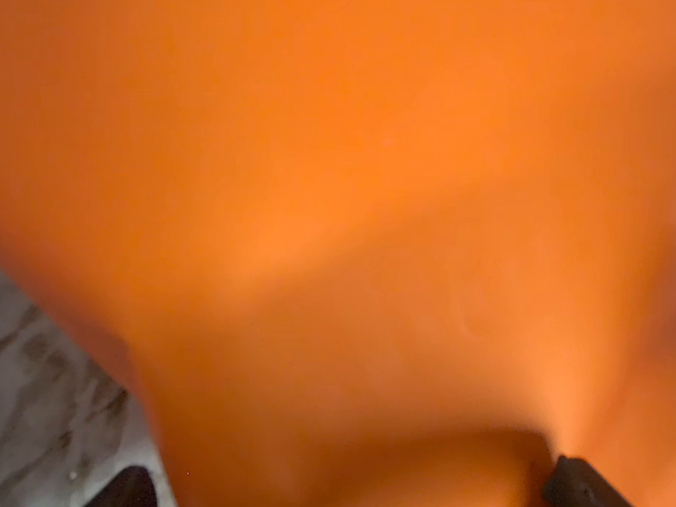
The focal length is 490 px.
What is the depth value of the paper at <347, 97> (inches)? 2.9 inches
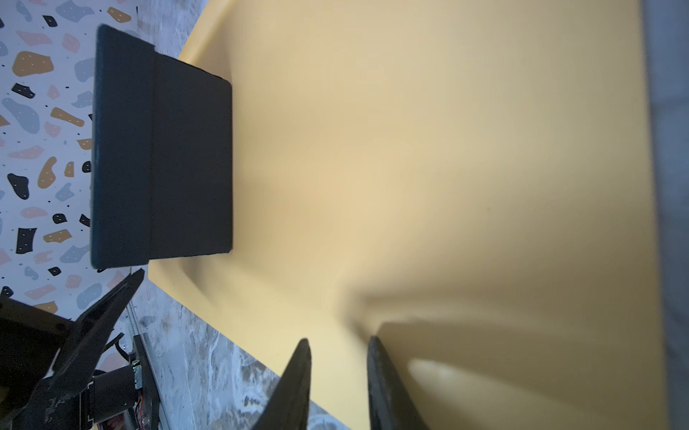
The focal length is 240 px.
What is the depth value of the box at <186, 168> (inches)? 6.3 inches
